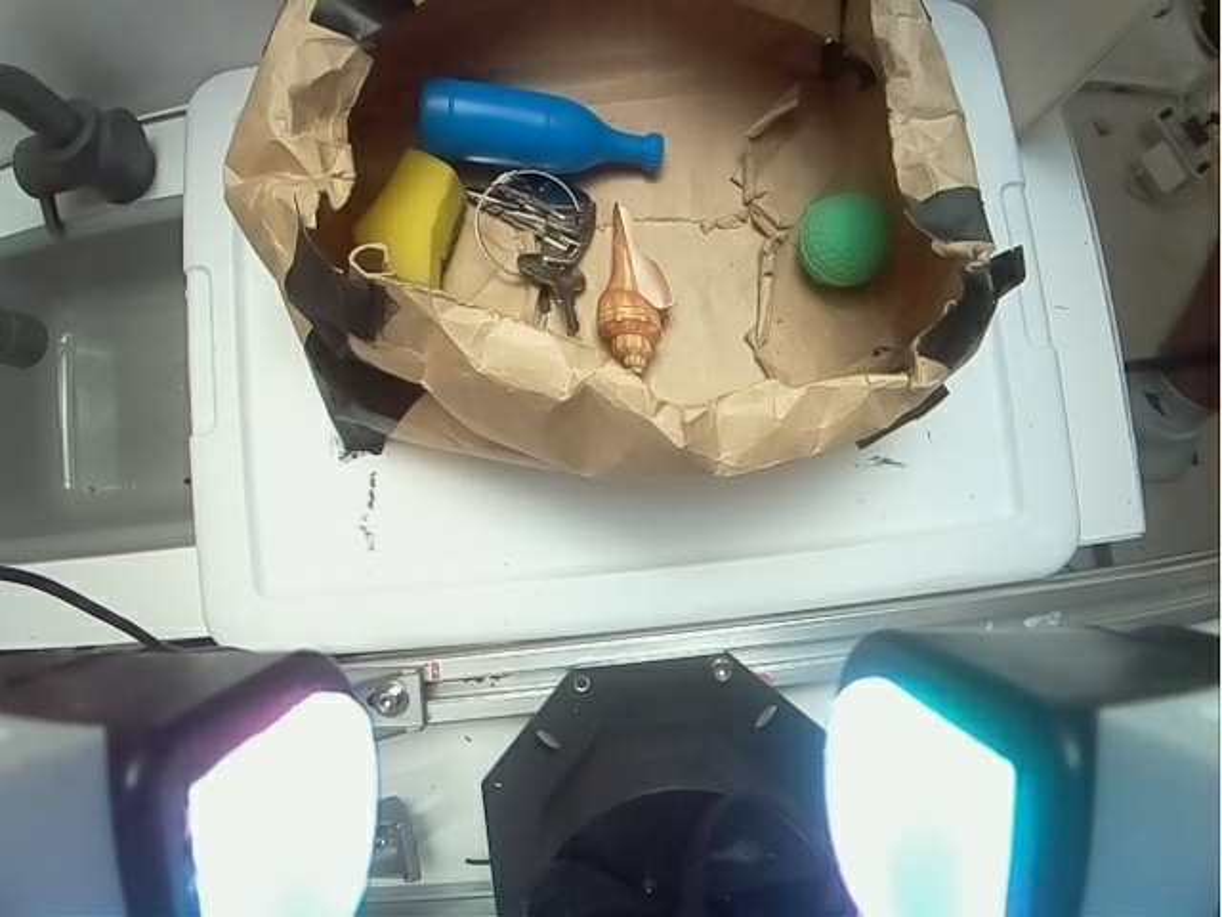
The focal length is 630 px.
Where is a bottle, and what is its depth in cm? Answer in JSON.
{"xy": [537, 130], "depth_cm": 27.3}
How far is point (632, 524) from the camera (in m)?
0.28
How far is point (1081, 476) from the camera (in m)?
0.29
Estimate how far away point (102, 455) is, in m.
0.30
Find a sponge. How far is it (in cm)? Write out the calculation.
Pixel: (407, 214)
Edge pixels: (380, 193), (453, 242)
Size in the image = √((453 − 380)² + (242 − 193)²) = 88 px
Actual size ≈ 3.7 cm
Depth = focal length × actual size ÷ size in the image = 630 × 3.7 ÷ 88 = 26.5 cm
